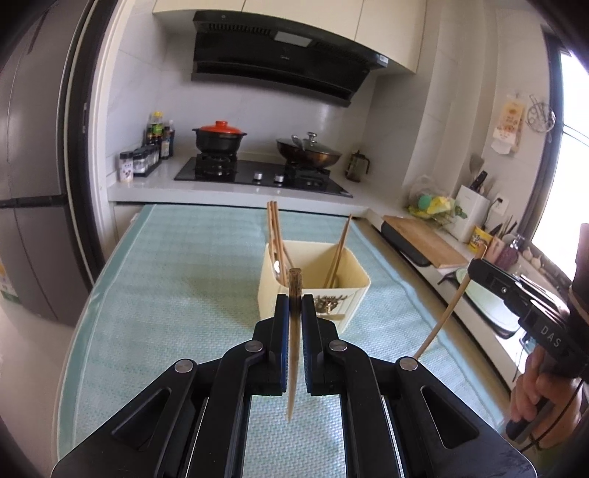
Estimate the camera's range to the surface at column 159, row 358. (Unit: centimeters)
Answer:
Approximately 27.6 cm.
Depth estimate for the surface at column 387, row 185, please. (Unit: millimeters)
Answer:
1114 mm, roughly.
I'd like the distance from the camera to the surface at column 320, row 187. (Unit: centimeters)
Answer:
100.4 cm, roughly.
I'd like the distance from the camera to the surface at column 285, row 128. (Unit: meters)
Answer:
Close to 1.197 m.
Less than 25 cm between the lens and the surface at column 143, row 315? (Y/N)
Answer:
N
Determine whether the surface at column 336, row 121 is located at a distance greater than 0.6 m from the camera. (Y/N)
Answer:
Y
